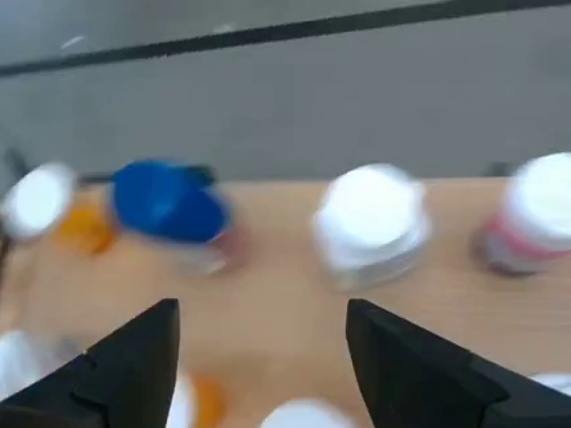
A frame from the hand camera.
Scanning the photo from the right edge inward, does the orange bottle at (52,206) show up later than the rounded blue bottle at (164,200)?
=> yes
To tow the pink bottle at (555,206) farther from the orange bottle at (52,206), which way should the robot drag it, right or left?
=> right
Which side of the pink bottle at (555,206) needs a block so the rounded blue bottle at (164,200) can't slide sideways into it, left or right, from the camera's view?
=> left
